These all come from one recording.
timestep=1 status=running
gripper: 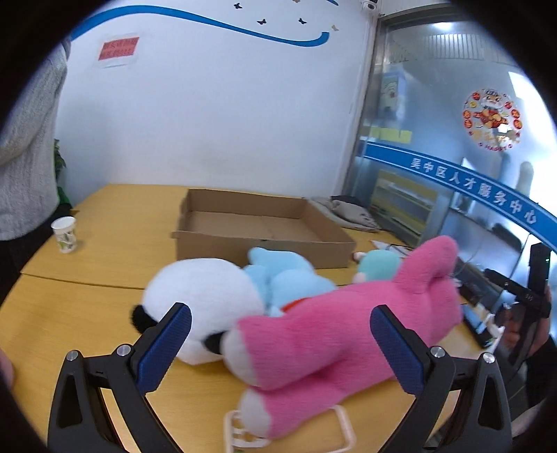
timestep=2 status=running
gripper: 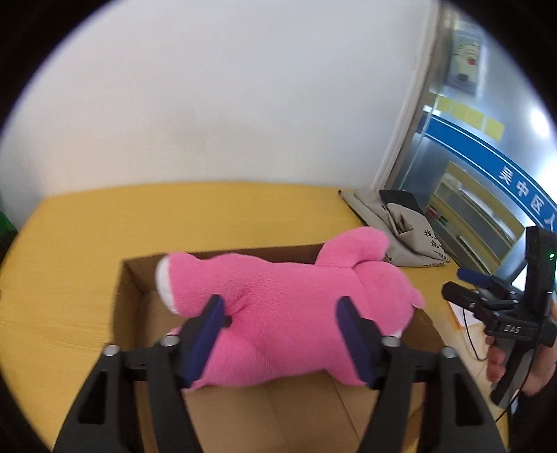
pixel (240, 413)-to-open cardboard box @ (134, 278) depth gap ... 2.2 inches
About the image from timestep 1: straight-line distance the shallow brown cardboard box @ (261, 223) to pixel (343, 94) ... 36.9 inches
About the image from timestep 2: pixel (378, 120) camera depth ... 24.7 inches
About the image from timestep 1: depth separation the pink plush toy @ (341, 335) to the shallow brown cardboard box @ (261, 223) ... 20.7 inches
